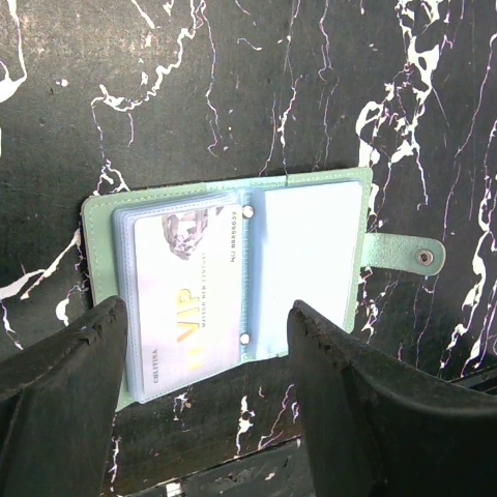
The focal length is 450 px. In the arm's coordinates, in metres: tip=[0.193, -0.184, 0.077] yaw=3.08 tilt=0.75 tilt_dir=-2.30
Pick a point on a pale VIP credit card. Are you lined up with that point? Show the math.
Pale VIP credit card: pixel (188, 242)
Going straight down, the gripper lands at: (148, 263)
Error right in the image: about 0.019 m
Error up in the image: about 0.006 m
Image right, in the arm's axes = (cos(yaw), sin(yaw)) = (cos(3.08), sin(3.08)) = (-0.998, 0.062)
Image up, in the arm's axes = (-sin(yaw), cos(yaw)) = (-0.062, -0.998)
Move = error right * image right + error up * image up = 0.019 * (-0.998, 0.062) + 0.006 * (-0.062, -0.998) = (-0.019, -0.005) m
New position = tip + move = (0.193, -0.184) + (-0.019, -0.005) = (0.174, -0.189) m
Length of the move = sqrt((-0.019)^2 + (-0.005)^2) = 0.01965 m
Lined up (within 0.02 m)? 0.01965 < 0.02, so yes
